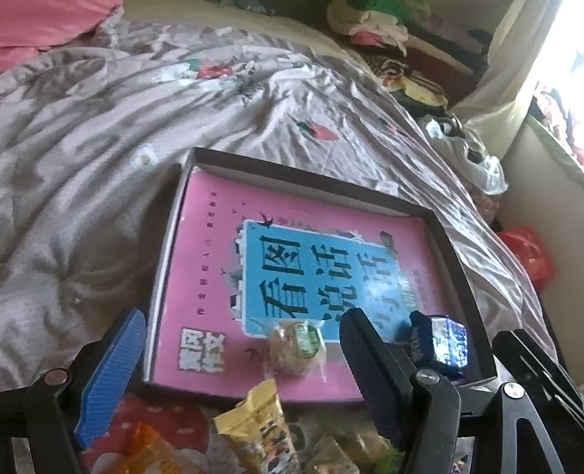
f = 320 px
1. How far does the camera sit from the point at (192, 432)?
~15.6 cm
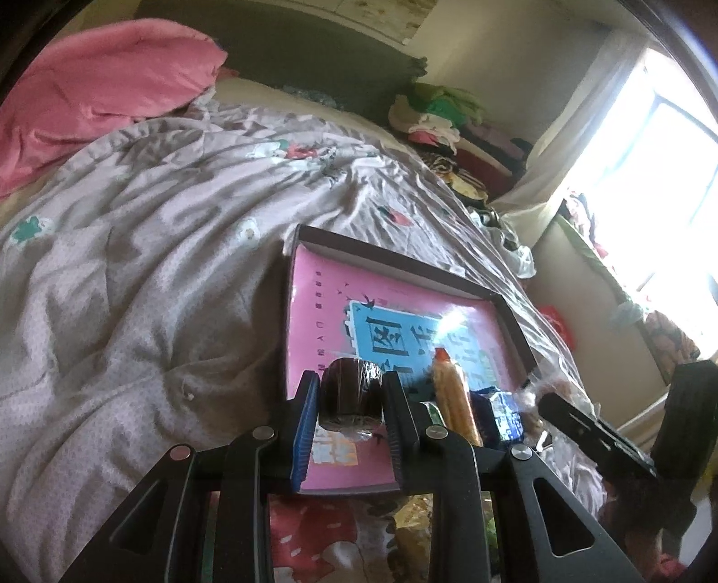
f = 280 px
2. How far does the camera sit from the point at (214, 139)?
~33.5 cm
